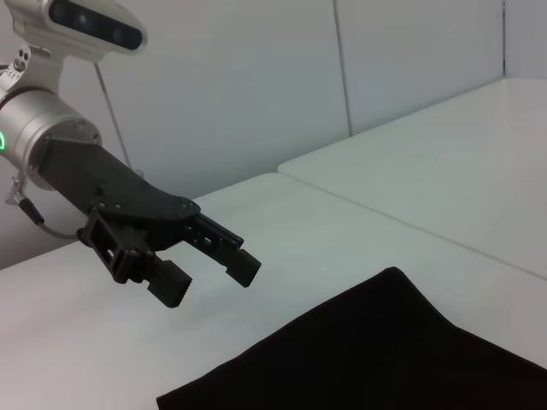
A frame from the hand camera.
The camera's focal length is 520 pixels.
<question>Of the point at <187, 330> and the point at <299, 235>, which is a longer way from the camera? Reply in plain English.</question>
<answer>Between the point at <187, 330> and the point at <299, 235>, the more distant from the lens is the point at <299, 235>.</answer>
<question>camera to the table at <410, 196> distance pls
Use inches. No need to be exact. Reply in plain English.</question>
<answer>The distance from the camera to the table at <410, 196> is 26 in.</answer>
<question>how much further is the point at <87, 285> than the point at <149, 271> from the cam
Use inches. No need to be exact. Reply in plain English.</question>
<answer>Measured from the camera, the point at <87, 285> sits behind the point at <149, 271> by 11 in.</answer>
